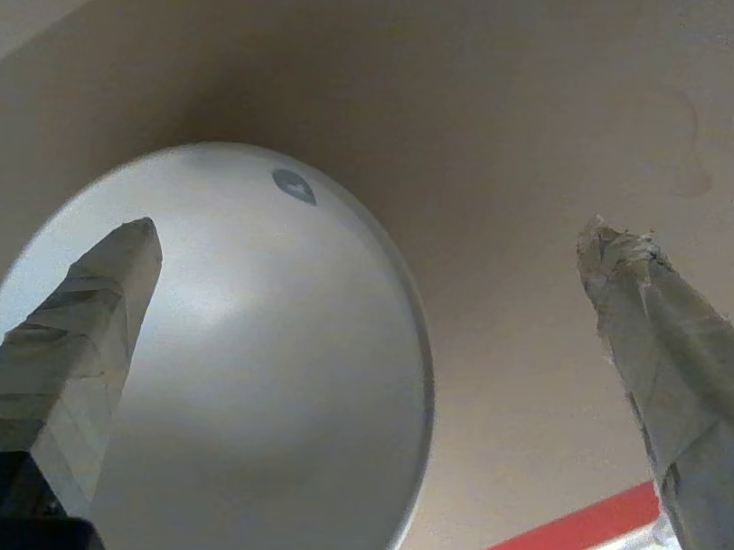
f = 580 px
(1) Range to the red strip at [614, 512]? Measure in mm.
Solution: ~156 mm
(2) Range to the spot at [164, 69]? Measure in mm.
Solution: ~226 mm
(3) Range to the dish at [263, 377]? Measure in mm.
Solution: ~171 mm
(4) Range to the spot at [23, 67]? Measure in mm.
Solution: ~243 mm
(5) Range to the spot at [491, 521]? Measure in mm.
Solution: ~162 mm
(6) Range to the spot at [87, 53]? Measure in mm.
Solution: ~237 mm
